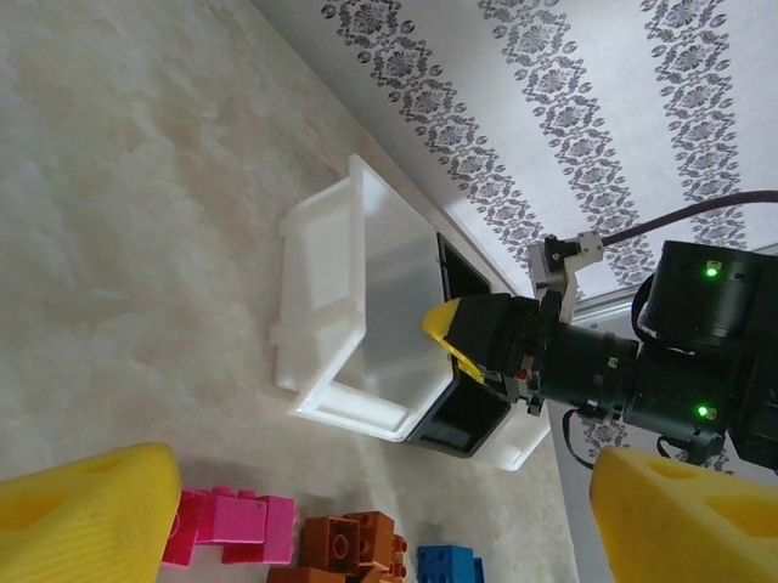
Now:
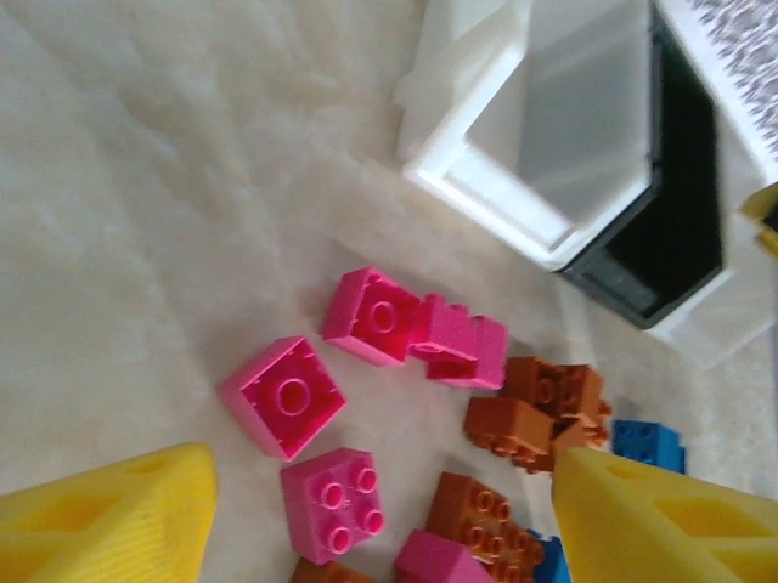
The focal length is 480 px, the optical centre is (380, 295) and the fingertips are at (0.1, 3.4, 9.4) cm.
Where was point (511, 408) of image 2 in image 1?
[305, 576]
